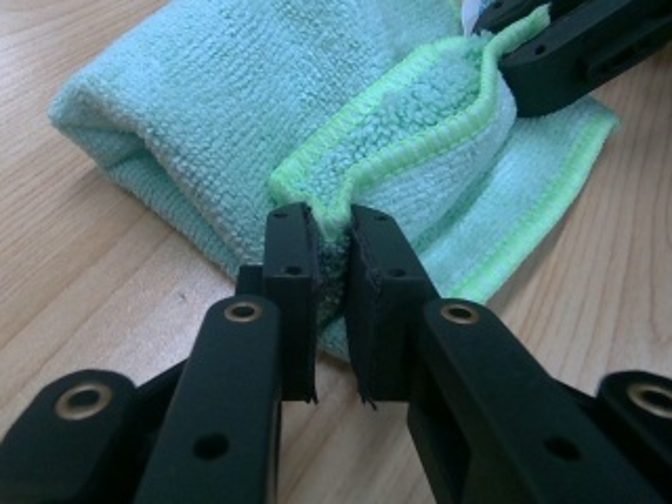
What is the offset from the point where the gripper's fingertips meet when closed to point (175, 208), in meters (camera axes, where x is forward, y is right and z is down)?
(0.011, -0.038, -0.007)

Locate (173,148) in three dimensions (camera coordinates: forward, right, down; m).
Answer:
(0.092, -0.034, -0.022)

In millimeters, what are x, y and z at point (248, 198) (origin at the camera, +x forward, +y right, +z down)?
(99, -19, -12)

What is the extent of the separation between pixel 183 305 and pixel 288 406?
0.119 ft

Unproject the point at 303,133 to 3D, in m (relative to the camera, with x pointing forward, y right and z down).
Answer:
(0.108, -0.008, -0.028)

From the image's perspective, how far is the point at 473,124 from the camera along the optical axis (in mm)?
106

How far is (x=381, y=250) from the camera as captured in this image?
0.085m

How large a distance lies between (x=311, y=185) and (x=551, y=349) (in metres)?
0.075

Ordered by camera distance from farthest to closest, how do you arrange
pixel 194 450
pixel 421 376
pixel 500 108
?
pixel 500 108 → pixel 421 376 → pixel 194 450

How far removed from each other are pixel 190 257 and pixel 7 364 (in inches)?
1.95

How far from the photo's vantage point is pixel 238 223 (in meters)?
0.098

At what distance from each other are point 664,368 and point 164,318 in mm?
127

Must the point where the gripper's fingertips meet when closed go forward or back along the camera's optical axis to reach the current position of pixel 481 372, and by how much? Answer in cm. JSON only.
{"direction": "back", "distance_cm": 4.6}

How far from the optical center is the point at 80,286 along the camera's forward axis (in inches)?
4.40

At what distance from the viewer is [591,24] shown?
4.85 inches

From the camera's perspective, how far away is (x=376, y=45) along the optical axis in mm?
126

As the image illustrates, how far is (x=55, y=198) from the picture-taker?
12.3 cm

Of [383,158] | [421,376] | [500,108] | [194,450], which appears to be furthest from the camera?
[500,108]

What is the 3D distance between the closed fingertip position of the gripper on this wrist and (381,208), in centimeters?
1.6

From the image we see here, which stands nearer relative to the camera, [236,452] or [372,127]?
[236,452]

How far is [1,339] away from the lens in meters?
0.103

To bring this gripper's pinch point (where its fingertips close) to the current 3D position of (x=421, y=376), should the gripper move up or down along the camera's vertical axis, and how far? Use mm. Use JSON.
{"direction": "down", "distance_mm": 25}

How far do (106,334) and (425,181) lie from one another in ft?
0.277

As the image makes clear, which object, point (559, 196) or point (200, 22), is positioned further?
point (559, 196)

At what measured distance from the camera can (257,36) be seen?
0.349ft

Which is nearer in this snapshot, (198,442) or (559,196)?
(198,442)
